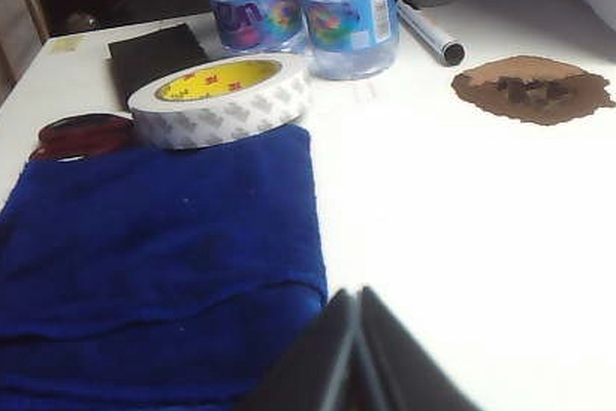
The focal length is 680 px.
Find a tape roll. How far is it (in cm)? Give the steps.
Location: (216, 102)
Edge pixels: (136, 123), (308, 80)
Size in the image = sqrt((308 - 136)^2 + (123 - 80)^2) = 177 px
Physical size ≈ 11.1 cm
Depth = focal length * physical size / size in the image = 680 * 11.1 / 177 = 42.6 cm
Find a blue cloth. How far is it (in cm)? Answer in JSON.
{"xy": [9, 326], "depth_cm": 28.5}
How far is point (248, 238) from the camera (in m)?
0.324
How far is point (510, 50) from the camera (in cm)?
50.0
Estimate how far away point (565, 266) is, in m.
0.312
